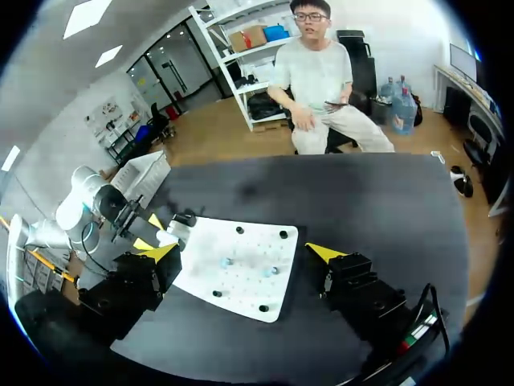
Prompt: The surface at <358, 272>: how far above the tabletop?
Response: 17.1 centimetres

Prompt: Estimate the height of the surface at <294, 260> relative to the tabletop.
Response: 0.0 centimetres

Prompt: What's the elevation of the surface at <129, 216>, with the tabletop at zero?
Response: 10.3 centimetres

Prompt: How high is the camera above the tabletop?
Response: 26.2 centimetres

